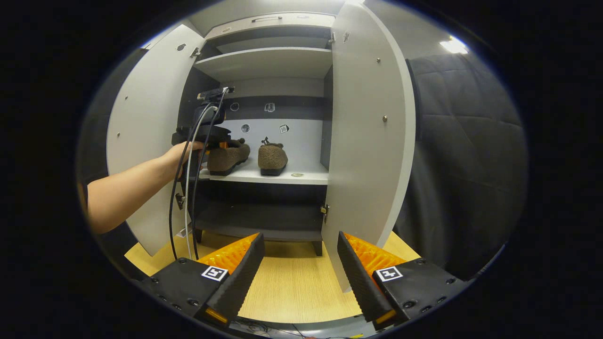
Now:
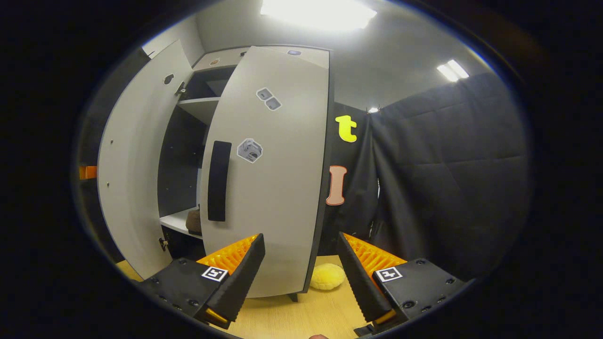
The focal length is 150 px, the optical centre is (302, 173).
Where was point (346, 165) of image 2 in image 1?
hidden
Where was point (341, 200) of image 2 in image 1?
hidden
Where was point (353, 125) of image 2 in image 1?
hidden
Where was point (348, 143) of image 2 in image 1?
hidden
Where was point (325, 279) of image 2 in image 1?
hidden
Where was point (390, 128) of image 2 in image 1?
hidden
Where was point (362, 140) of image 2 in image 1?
hidden
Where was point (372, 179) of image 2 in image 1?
hidden
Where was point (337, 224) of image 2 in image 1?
hidden
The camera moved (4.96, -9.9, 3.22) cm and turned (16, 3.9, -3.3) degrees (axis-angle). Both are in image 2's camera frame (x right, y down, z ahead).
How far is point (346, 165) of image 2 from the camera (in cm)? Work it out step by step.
In image 1: hidden, so can't triangulate
Depth by eye ≈ 103.7 cm
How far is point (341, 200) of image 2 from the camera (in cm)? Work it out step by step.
In image 1: hidden, so can't triangulate
Depth by eye ≈ 99.1 cm
